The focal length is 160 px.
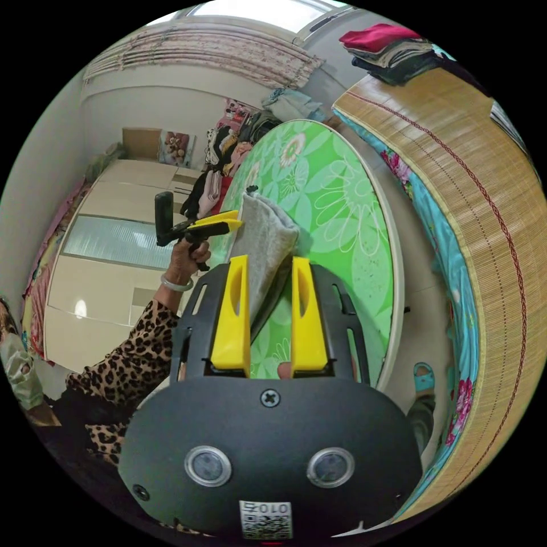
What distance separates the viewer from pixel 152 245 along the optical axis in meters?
1.260

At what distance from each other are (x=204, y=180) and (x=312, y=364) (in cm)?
165.3

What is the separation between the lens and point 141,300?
1.097 m

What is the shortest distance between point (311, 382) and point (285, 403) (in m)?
0.012

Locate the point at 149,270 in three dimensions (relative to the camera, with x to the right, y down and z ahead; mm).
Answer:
(-1150, -66, 1194)

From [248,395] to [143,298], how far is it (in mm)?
1566

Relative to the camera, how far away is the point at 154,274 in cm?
121.2

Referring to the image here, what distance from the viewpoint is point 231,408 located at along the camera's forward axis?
4.1 centimetres

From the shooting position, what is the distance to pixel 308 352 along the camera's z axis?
6.4 centimetres

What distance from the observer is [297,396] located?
0.146ft

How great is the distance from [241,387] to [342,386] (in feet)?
0.117

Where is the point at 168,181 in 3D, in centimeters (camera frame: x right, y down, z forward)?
(-125.3, -114.8, 143.9)

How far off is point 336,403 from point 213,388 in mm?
43

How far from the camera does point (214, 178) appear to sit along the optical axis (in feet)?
4.144

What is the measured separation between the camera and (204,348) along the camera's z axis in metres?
0.063

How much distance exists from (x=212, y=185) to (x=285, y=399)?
62.46 inches

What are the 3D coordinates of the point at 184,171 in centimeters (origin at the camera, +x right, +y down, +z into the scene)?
(-113.4, -134.6, 154.8)

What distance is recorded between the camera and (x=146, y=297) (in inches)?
44.46
